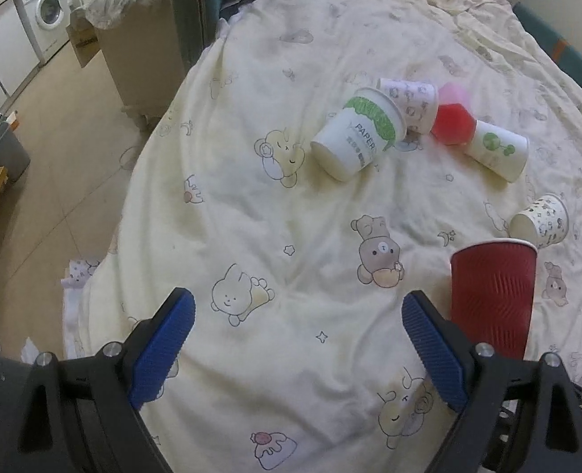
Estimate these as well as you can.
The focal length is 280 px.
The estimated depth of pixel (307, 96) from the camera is 11.9in.
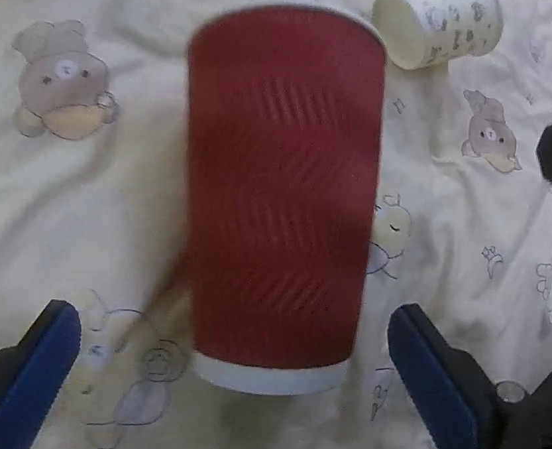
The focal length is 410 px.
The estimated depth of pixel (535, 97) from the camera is 11.8in.
